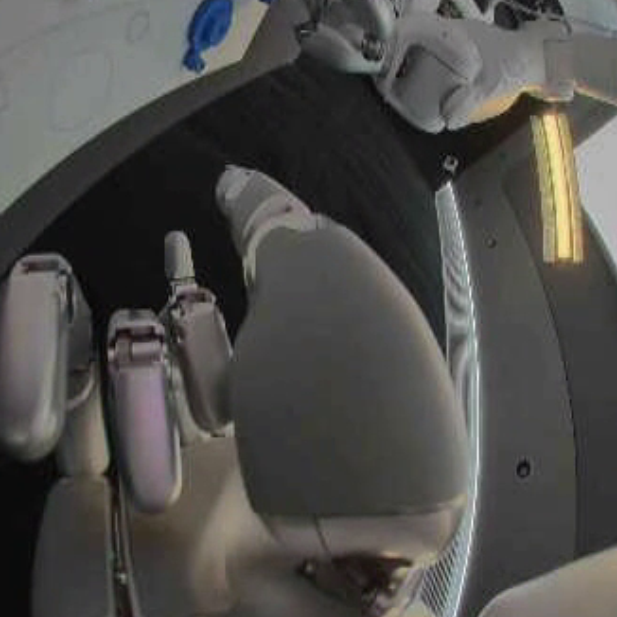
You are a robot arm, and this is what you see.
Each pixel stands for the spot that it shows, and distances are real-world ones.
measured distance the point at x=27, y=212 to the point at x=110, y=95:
0.123 m.
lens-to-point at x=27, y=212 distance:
0.131 m.
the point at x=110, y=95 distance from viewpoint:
0.147 m.
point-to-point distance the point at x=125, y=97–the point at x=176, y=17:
0.081 m.
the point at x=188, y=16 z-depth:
0.161 m.
